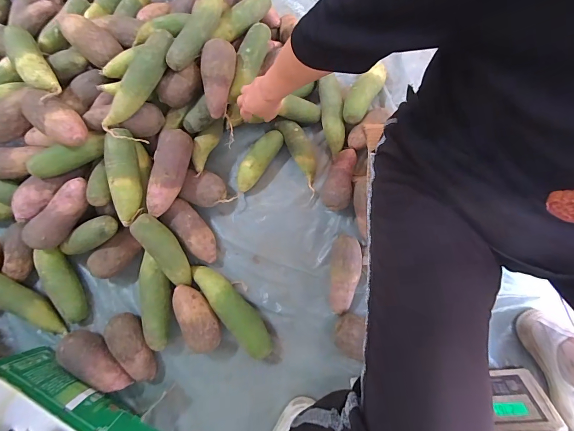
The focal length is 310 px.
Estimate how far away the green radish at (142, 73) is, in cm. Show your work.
Edge pixels: (164, 30), (115, 127)
Physical size: about 20.5 cm
Size in pixels = sqrt((164 - 115)^2 + (127 - 30)^2) = 109 px
Distance = focal length * physical size / size in pixels = 310 * 20.5 / 109 = 58.3 cm
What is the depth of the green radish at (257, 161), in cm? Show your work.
Edge pixels: (279, 131), (237, 190)
Physical size: about 16.6 cm
Size in pixels = sqrt((279 - 237)^2 + (190 - 131)^2) = 72 px
Distance = focal length * physical size / size in pixels = 310 * 16.6 / 72 = 71.5 cm
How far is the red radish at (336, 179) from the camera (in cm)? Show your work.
Edge pixels: (344, 149), (333, 210)
Physical size: about 14.0 cm
Size in pixels = sqrt((344 - 333)^2 + (210 - 149)^2) = 62 px
Distance = focal length * physical size / size in pixels = 310 * 14.0 / 62 = 70.0 cm
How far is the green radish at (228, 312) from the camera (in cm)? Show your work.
Edge pixels: (197, 266), (269, 355)
Physical size: about 23.0 cm
Size in pixels = sqrt((269 - 197)^2 + (355 - 266)^2) = 114 px
Distance = focal length * physical size / size in pixels = 310 * 23.0 / 114 = 62.5 cm
